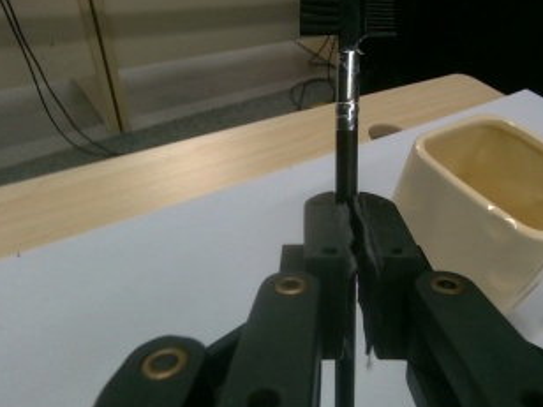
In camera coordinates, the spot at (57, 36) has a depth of 116 cm.
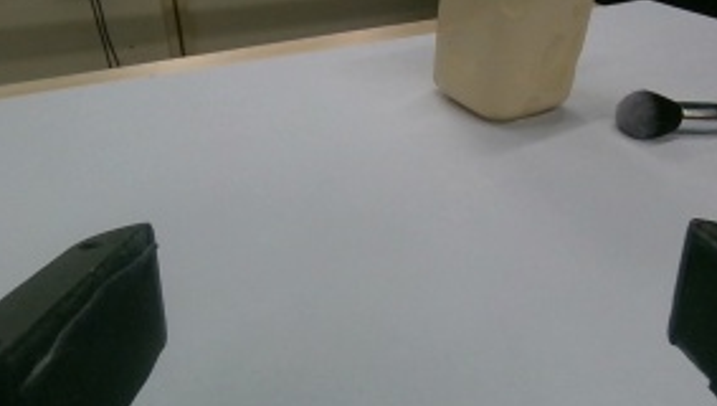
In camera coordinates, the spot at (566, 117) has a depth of 39 cm.
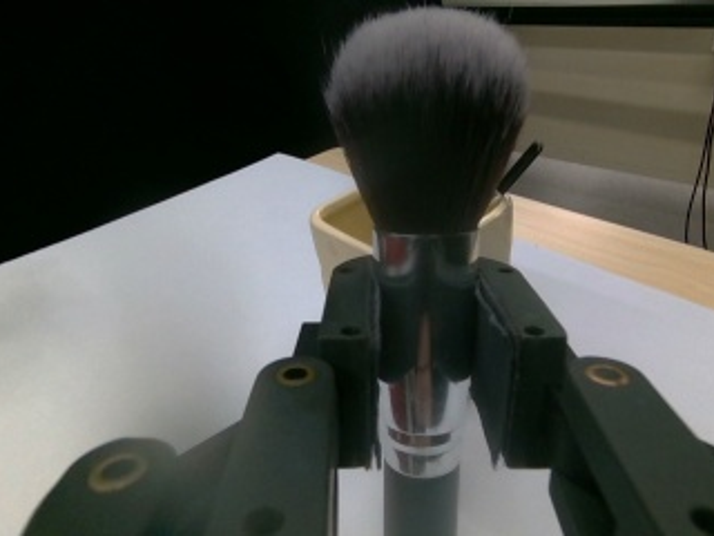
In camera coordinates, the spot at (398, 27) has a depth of 6 cm.
